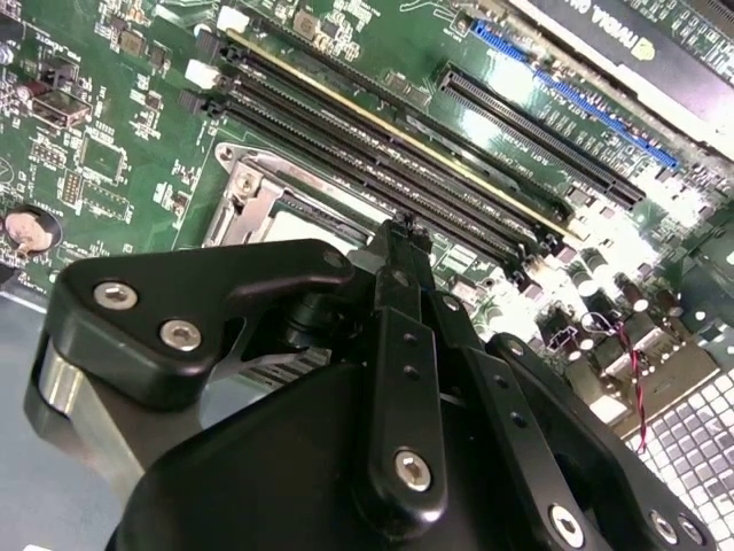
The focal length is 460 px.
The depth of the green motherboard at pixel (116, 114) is 177 millimeters.
